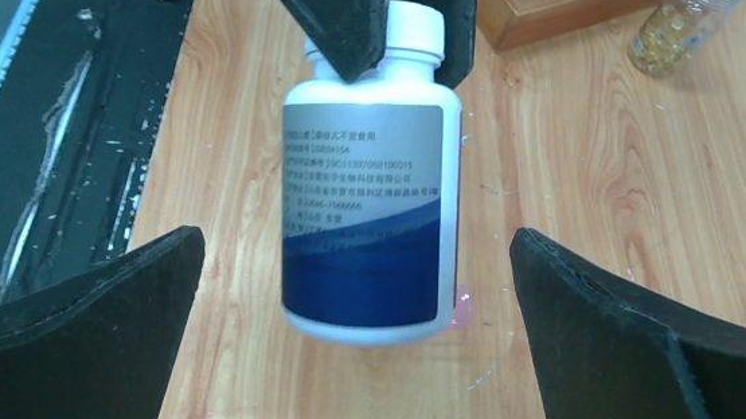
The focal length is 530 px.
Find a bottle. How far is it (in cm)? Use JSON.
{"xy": [371, 143], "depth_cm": 12.3}
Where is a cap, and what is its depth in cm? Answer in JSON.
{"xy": [416, 24], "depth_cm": 13.1}
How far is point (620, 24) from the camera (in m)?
0.496
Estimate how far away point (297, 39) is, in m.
0.435
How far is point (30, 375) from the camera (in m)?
0.078
